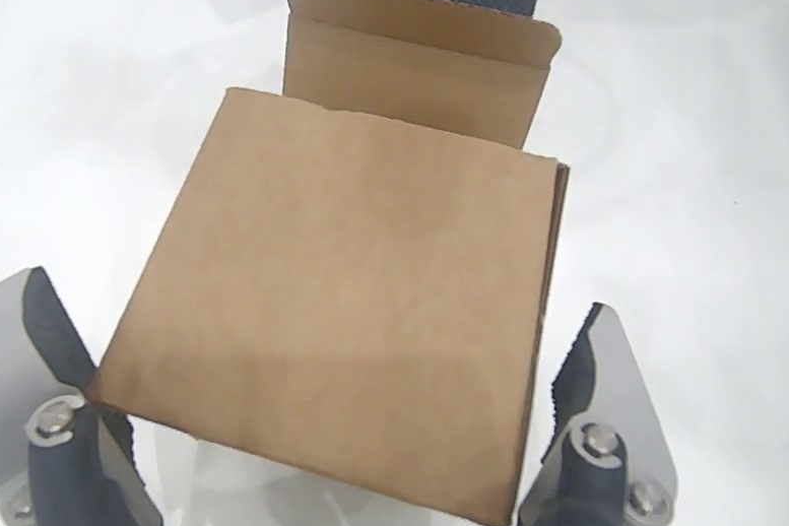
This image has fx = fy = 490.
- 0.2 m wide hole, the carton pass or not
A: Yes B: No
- A
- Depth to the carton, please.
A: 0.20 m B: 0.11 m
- B
